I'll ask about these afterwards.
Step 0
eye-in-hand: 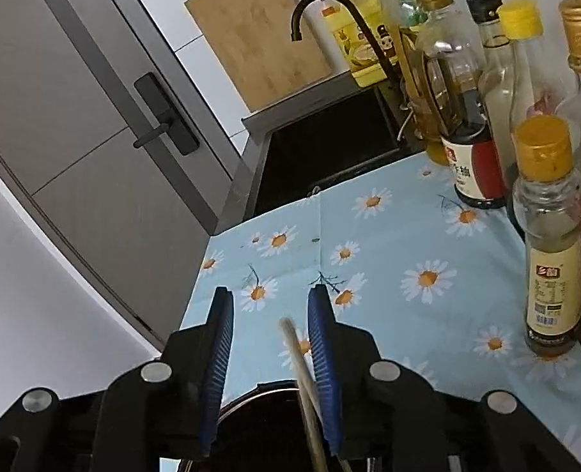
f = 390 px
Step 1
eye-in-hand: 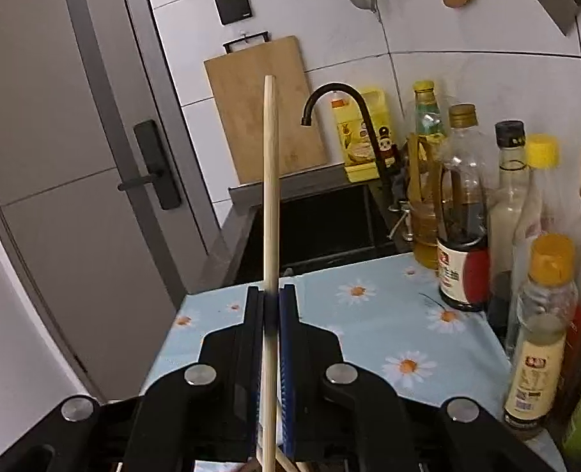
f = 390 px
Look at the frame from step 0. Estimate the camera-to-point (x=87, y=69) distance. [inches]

39.9

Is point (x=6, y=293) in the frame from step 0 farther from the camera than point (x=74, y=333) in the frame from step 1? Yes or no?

no

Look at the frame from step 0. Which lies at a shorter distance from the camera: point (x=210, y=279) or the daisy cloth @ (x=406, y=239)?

daisy cloth @ (x=406, y=239)

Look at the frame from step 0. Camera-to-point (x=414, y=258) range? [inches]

17.4

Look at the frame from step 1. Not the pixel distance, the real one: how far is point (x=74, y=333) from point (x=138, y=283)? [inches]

18.5

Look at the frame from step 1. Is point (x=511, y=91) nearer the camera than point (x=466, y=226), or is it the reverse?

point (x=511, y=91)

